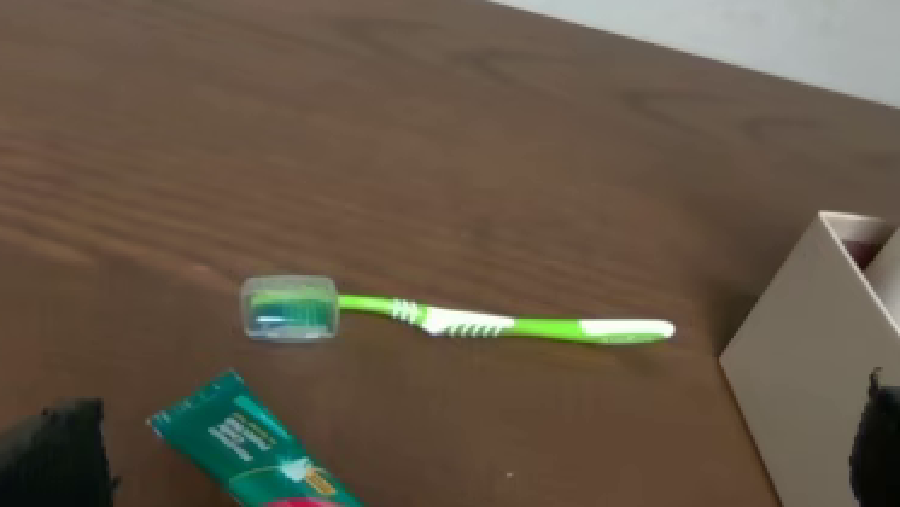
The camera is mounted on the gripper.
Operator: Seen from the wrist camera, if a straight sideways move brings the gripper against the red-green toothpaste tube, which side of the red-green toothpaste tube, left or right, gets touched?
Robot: Right
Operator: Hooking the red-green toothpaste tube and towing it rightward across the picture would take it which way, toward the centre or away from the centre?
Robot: Toward the centre
